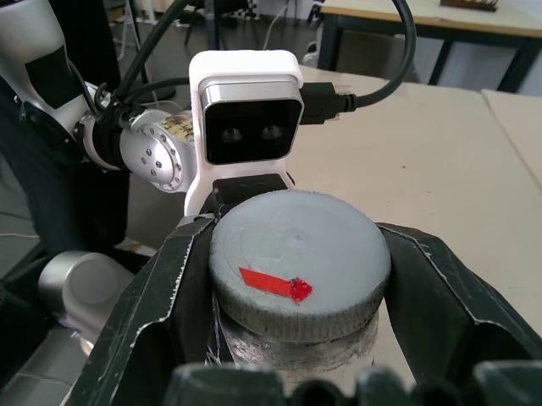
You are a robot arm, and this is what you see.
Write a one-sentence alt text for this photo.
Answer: A robot gripper holds a container with a round grey lid marked in red, with a white-framed camera and a table behind it.
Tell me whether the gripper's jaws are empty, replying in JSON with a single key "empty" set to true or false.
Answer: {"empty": false}
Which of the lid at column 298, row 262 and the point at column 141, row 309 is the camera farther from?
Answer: the lid at column 298, row 262
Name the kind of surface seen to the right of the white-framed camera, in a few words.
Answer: A pale beige tabletop
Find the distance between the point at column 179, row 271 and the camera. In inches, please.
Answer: 2.7 inches
